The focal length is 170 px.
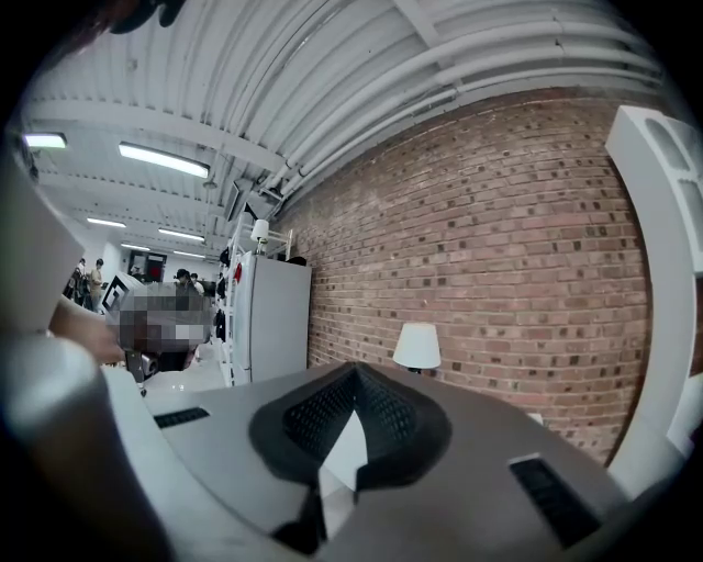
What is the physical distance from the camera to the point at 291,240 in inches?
80.65

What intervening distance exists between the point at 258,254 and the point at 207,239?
13.460 feet

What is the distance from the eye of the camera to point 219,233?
12.305 ft

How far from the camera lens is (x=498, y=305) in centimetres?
59.1

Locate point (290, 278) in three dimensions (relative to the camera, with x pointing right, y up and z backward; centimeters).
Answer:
(-52.4, 2.6, -132.5)

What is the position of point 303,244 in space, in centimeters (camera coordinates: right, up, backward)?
(-56.3, 41.9, -180.3)

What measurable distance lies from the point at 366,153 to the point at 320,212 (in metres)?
0.738

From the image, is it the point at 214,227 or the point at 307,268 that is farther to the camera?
the point at 214,227

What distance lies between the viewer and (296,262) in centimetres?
155.2

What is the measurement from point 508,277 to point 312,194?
200.8 centimetres

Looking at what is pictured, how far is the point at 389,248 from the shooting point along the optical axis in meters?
1.026

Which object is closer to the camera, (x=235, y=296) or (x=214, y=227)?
(x=235, y=296)

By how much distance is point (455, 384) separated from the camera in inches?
25.87

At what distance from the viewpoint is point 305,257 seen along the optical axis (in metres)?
1.728

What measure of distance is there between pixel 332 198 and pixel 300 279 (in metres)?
0.856

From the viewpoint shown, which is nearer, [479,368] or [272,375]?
[479,368]

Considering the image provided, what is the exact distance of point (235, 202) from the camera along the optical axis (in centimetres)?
221.2

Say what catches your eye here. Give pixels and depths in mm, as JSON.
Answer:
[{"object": "lamp", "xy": [417, 347], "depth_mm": 641}]
